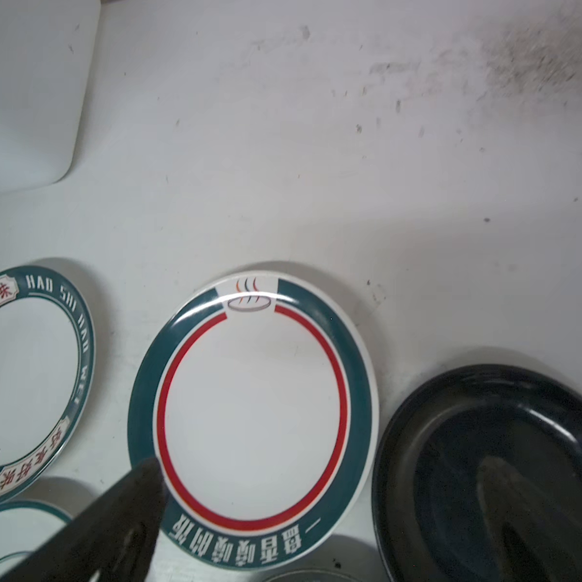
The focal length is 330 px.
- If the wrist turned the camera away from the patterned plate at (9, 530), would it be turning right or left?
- Right
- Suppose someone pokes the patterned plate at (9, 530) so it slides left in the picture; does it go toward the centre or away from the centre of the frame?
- Away from the centre
